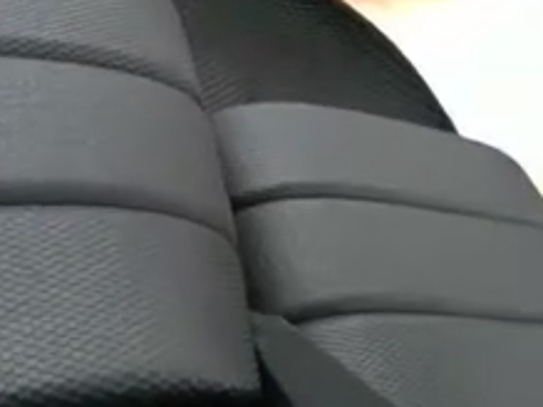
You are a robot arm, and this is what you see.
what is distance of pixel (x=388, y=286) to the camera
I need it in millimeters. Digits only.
126
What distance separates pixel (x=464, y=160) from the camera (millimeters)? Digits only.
159
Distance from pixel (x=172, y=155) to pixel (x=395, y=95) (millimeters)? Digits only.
107
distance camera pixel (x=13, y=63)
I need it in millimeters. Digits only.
89
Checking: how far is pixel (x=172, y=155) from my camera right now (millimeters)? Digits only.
97
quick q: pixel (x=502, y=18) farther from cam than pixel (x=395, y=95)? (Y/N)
Y
